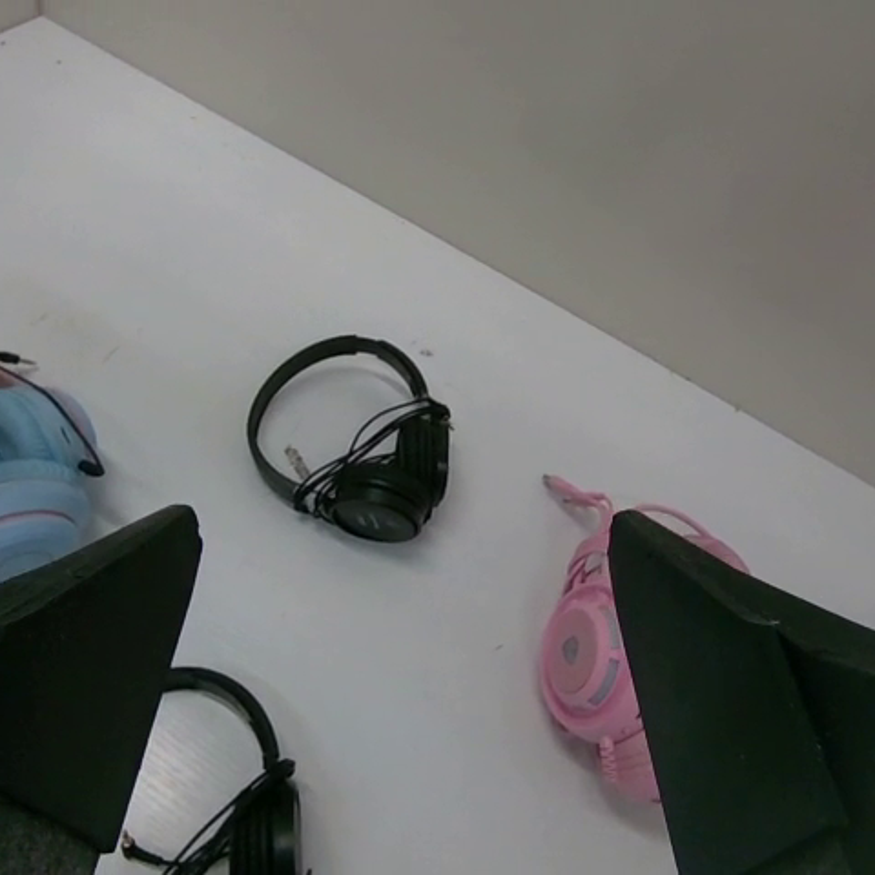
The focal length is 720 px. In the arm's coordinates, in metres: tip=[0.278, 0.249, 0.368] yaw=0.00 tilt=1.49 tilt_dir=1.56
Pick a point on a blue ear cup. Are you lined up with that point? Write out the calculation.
Blue ear cup: pixel (8, 423)
Going straight down, the gripper lands at: (296, 792)
Error right in the picture ≈ -0.205 m
Error up in the picture ≈ 0.188 m
Picture right, in the arm's axes = (cos(yaw), sin(yaw)) = (cos(0.00), sin(0.00)) = (1.000, 0.000)
Picture up, in the arm's axes = (-sin(yaw), cos(yaw)) = (0.000, 1.000)
Move = error right × picture right + error up × picture up = -0.205 × (1.000, 0.000) + 0.188 × (0.000, 1.000) = (-0.205, 0.188) m
Target = tip + move = (0.278, 0.249) + (-0.205, 0.188) = (0.073, 0.437) m
Distance to move = √((-0.205)² + 0.188²) = 0.278 m
Lined up (within 0.02 m)? 0.278 ≥ 0.02, so no
